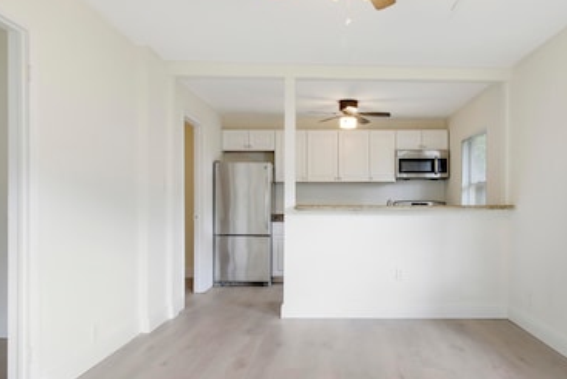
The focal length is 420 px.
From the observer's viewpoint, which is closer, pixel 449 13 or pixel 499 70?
pixel 449 13

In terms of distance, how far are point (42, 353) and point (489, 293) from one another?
11.5 feet

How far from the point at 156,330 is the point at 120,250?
0.80 meters

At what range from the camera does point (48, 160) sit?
2463mm

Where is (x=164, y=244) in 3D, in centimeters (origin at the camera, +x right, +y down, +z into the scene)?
(-107, 51, 392)

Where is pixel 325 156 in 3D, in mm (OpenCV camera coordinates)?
(614, -444, 5780)

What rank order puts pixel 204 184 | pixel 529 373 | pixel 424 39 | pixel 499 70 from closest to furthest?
1. pixel 529 373
2. pixel 424 39
3. pixel 499 70
4. pixel 204 184

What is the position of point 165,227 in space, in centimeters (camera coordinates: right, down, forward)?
(-105, 36, 391)

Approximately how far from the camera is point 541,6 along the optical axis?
2.57 meters

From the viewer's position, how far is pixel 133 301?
3.42m

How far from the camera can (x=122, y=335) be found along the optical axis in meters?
3.19

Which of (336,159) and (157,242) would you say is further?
(336,159)

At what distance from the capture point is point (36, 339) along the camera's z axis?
91.0 inches

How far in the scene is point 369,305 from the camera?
12.4 ft

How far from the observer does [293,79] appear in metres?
3.88

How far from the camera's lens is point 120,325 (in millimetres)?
3186

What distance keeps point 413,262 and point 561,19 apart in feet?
7.26

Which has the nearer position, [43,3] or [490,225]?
[43,3]

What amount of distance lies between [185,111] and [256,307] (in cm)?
219

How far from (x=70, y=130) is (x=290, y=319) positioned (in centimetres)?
232

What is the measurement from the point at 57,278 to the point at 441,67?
3424 mm

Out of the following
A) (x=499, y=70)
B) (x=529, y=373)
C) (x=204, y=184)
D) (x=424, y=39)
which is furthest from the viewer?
(x=204, y=184)

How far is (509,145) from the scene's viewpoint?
3721 millimetres
